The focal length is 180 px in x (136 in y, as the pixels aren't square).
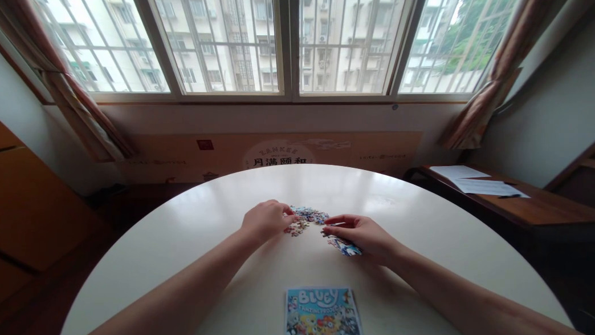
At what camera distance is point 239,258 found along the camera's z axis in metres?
0.263

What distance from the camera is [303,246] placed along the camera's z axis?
34.4 cm

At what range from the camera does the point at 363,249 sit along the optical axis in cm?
28.4

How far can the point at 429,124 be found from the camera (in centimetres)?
149.2

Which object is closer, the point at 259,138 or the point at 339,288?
the point at 339,288

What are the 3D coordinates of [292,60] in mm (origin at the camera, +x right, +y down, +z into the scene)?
(-30, -861, 1160)

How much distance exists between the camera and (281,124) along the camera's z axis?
133.5 cm

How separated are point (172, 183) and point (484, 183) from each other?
2297 millimetres

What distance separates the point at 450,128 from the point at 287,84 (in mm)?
1329

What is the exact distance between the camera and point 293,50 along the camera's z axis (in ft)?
3.712

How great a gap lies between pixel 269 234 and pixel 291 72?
4.281ft

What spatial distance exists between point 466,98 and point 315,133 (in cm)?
115.9

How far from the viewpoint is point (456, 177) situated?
47.40 inches

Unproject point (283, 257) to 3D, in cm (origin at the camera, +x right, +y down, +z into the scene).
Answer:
(-2.7, 22.2, 32.4)

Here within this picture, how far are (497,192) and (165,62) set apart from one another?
2131mm

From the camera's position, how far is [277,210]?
1.139 ft

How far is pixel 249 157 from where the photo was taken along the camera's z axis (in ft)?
4.810

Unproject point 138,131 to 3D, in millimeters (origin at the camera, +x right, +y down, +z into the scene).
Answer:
(-1132, -333, 1323)

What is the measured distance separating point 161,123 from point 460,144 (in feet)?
7.259
